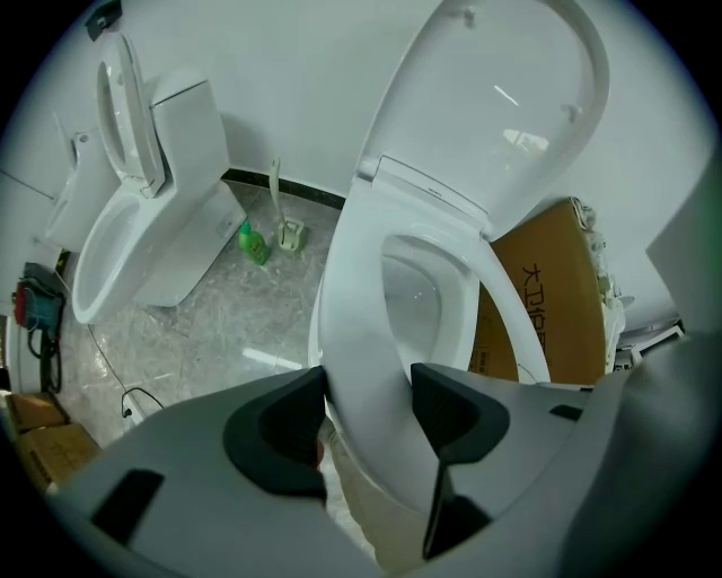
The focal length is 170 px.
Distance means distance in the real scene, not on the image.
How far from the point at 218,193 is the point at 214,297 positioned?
0.410m

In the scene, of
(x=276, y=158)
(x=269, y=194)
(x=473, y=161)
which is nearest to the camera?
(x=473, y=161)

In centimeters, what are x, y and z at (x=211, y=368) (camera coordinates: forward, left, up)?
(49.7, 59.1, -32.0)

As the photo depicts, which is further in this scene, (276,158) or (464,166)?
(276,158)

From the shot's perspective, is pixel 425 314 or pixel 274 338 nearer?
pixel 425 314

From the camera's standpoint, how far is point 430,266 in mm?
411

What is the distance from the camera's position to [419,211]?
0.334 meters

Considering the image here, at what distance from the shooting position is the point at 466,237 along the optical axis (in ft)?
1.165

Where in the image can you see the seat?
[361, 281]

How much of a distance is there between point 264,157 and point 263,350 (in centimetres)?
80.1

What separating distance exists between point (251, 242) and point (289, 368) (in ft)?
1.558

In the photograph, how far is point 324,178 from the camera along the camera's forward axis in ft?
2.132

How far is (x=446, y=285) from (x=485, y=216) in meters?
0.205

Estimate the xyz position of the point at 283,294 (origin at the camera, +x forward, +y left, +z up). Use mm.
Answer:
(647, 318, -29)

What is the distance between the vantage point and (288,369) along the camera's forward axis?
0.577 m

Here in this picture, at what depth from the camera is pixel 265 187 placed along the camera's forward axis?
739 mm

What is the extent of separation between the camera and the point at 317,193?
730mm

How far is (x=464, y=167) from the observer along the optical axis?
0.287m
